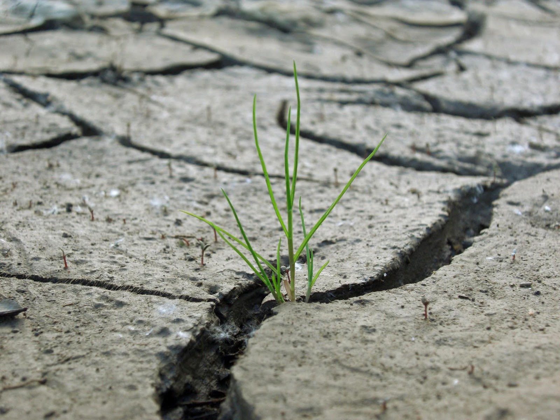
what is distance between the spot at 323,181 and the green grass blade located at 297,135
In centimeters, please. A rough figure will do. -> It comes to 14 cm.
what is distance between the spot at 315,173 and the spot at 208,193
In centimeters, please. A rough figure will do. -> It comes to 7 cm.
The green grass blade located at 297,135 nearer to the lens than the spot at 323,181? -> Yep.
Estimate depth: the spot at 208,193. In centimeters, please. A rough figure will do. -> That's 41 cm.
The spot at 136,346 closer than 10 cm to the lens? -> Nope.
